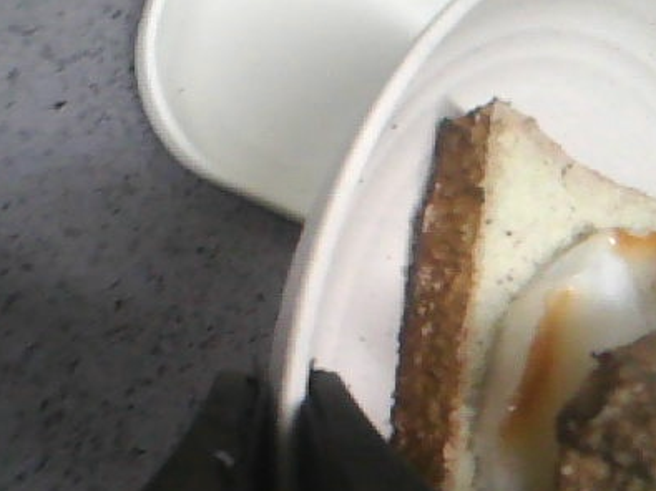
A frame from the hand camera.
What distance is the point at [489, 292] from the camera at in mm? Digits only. 160
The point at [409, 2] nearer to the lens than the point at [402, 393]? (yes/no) No.
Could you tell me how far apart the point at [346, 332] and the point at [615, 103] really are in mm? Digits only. 94
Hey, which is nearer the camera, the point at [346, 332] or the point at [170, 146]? point at [346, 332]
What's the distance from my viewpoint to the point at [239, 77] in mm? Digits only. 248
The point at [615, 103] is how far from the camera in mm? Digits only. 201
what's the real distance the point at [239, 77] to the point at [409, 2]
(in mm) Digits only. 91
